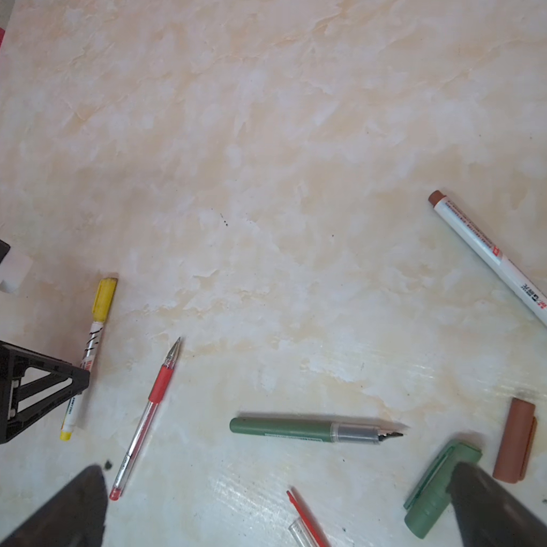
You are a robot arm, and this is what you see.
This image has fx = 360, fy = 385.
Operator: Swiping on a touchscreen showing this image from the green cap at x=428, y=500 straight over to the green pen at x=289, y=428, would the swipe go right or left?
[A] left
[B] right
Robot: [A]
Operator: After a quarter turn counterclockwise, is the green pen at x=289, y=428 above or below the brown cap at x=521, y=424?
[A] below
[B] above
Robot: [A]
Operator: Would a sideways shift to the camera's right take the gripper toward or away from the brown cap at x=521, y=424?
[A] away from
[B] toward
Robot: [B]
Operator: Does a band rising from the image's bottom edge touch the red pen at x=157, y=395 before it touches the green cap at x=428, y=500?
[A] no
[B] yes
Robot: [A]
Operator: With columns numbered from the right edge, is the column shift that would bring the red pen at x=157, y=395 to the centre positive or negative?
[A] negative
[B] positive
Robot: [A]
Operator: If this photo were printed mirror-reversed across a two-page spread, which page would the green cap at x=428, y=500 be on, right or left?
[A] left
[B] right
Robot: [A]
